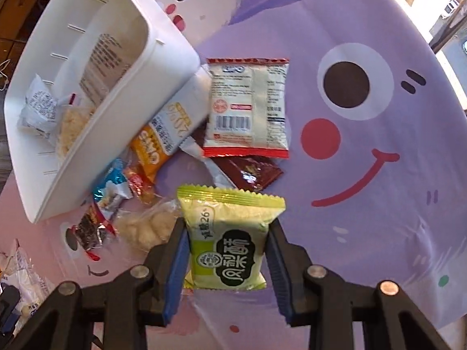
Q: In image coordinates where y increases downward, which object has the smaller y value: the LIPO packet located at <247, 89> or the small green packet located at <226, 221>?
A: the LIPO packet
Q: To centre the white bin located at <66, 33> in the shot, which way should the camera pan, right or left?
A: left
